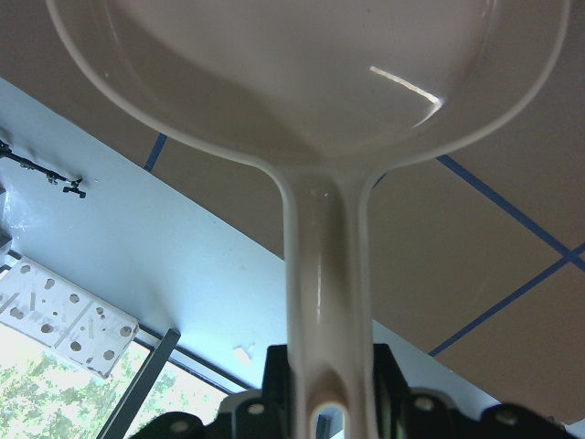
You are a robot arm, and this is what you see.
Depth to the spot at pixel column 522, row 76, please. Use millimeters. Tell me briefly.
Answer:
The z-distance from the camera to the spot at pixel column 522, row 76 is 175mm.
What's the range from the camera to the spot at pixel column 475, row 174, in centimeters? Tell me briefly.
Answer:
The spot at pixel column 475, row 174 sits 46.2cm from the camera.
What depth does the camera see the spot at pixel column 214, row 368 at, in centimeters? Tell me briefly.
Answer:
The range from the camera to the spot at pixel column 214, row 368 is 199.3cm.
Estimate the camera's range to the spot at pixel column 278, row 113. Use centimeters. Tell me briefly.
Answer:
The spot at pixel column 278, row 113 appears at a camera distance of 20.9cm.
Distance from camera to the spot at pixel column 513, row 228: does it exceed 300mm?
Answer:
yep
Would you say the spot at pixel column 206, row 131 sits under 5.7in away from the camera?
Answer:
nope
